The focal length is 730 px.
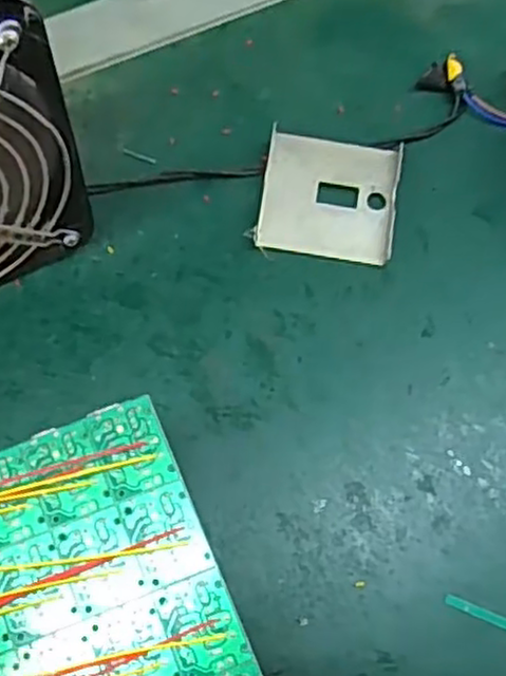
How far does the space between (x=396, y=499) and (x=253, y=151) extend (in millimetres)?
198

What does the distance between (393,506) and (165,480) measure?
12.6 centimetres

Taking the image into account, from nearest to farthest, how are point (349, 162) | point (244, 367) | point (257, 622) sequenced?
point (257, 622)
point (244, 367)
point (349, 162)

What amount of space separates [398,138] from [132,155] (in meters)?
0.142

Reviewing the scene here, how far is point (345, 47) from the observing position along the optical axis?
442 mm

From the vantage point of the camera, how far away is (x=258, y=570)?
323 mm

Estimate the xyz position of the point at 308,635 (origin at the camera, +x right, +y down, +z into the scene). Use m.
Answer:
(0.026, 0.133, 0.312)

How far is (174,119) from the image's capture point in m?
0.420

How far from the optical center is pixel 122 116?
41.9 centimetres

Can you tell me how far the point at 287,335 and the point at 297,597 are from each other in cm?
12.9

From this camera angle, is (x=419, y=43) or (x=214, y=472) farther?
(x=419, y=43)

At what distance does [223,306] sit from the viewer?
0.374m

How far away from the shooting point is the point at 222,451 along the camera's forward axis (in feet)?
1.134

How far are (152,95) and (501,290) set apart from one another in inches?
8.42

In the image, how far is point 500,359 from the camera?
0.374 metres

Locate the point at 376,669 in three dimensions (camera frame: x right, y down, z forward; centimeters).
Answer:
(5.6, 14.7, 31.0)

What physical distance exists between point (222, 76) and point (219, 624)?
305mm

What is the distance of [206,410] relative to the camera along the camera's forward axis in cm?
35.2

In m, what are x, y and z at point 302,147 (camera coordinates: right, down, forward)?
(0.025, -0.097, 0.408)

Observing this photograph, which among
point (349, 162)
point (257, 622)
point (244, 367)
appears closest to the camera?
point (257, 622)

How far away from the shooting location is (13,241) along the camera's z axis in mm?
343

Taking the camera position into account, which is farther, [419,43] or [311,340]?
[419,43]

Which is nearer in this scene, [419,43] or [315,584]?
[315,584]
